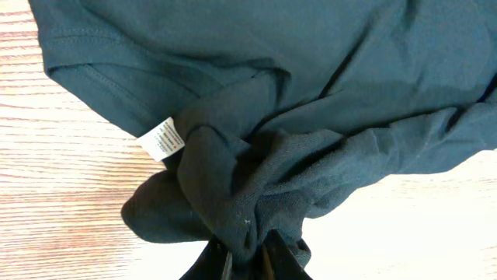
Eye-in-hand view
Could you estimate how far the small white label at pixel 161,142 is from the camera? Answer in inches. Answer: 7.8
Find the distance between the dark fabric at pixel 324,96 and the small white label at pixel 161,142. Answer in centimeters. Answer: 14.7
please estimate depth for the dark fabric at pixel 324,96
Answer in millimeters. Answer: 228
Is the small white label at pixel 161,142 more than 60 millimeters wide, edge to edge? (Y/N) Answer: N
